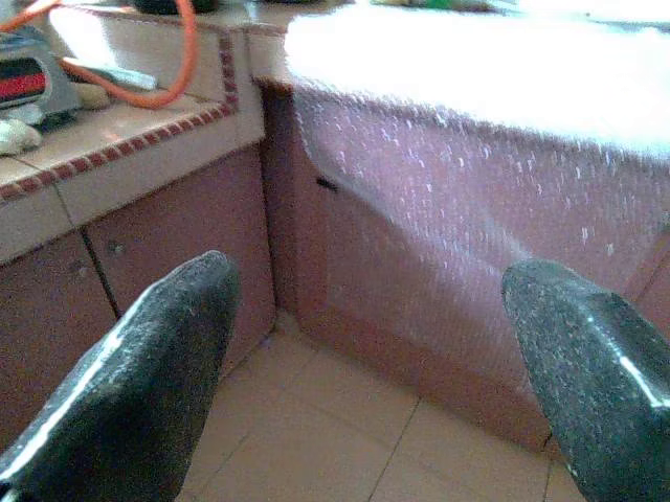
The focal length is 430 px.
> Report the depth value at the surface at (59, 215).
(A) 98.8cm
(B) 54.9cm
B
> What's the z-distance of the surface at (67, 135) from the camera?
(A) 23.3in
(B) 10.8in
A
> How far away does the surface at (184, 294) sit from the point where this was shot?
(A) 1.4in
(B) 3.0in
B
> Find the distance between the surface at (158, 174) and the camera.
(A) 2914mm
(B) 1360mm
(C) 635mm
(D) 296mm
C
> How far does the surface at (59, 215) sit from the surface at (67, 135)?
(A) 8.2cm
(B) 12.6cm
B
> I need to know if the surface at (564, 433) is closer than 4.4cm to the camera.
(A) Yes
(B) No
B
